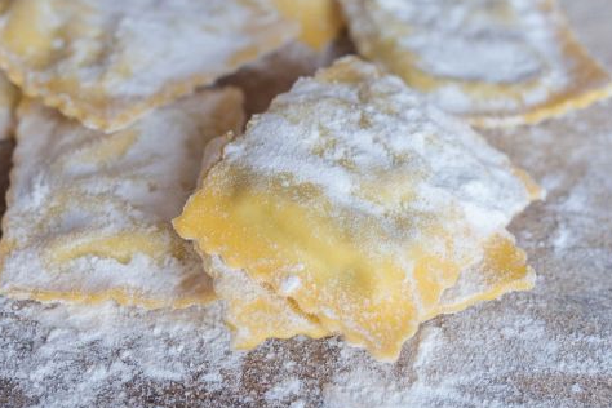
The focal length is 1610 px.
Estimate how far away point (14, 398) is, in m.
0.35
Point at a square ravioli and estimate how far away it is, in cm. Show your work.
Location: (354, 205)
Endpoints: (173, 221), (540, 193)
Size in the image = √((540 - 173)² + (221 - 193)²) = 368 px
Physical size ≈ 8.0 cm
Depth = focal length · physical size / size in the image = 1610 · 8.0 / 368 = 35.0 cm
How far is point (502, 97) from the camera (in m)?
0.41
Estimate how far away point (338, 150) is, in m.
0.36
